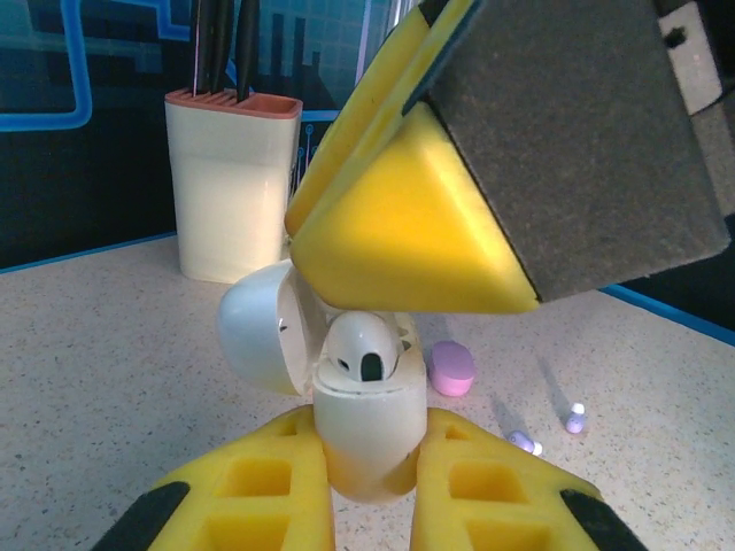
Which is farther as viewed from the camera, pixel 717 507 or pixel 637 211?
pixel 717 507

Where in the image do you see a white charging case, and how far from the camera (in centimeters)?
(370, 419), 7.4 centimeters

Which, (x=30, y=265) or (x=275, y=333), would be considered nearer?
(x=275, y=333)

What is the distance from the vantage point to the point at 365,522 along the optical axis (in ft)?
0.963

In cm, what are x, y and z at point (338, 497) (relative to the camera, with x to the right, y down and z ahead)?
(-2.0, 15.3, 30.6)

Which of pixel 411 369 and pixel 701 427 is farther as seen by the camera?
pixel 701 427

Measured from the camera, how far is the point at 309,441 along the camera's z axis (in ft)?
0.255

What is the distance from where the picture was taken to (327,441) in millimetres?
78

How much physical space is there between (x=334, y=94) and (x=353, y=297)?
797mm

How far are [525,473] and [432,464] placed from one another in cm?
1.4

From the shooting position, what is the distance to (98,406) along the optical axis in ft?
1.130

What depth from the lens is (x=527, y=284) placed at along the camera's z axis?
6.4cm

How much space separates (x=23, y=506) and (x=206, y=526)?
303 mm

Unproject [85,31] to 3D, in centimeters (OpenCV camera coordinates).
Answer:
(-31.1, -26.9, 48.8)

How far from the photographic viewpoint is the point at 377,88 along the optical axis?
10.7 centimetres

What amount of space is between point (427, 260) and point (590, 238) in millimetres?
23

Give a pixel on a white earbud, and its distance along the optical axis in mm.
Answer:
(362, 344), 76 mm

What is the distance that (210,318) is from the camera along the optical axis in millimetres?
466

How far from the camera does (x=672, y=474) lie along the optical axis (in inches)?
14.47
